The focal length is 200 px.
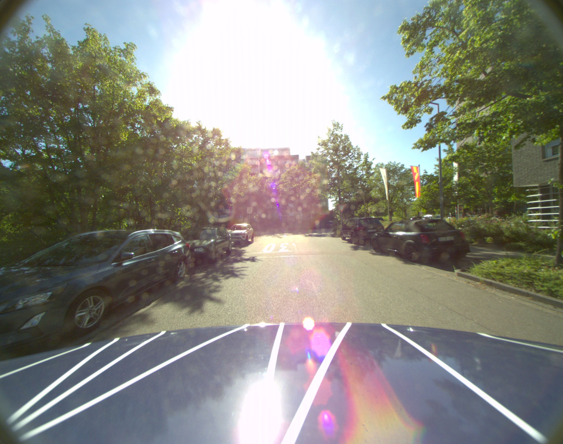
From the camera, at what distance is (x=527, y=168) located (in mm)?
9982

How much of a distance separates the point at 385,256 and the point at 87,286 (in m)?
9.33

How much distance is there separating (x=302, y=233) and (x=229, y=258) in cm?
1596

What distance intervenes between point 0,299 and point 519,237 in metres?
13.4

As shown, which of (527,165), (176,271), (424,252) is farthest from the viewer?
(527,165)

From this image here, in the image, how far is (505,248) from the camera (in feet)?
24.5

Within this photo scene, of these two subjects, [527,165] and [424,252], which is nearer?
[424,252]

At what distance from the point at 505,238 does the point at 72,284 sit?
1290 centimetres

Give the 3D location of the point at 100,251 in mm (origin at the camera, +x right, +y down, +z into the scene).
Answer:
(-3706, 561, 4023)

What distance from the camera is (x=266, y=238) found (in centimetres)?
1935

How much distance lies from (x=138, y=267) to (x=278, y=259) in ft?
18.4

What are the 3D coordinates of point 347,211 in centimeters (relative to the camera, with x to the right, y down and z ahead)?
(1424, -283, 4322)

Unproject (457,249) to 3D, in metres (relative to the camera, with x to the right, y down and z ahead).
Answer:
(5.42, 0.78, 6.13)

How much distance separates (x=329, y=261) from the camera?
7.98 meters

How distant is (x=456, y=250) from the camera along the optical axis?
620cm

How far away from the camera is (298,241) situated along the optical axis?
51.1 ft

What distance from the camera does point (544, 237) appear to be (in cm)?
695

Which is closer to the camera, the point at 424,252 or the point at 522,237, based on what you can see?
the point at 424,252

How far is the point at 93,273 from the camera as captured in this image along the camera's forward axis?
3263 mm

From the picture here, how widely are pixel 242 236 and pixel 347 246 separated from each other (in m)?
7.13

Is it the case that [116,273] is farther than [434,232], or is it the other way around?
[434,232]

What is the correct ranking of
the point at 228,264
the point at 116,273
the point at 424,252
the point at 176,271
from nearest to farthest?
the point at 116,273, the point at 176,271, the point at 424,252, the point at 228,264

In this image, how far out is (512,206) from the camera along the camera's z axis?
52.1m
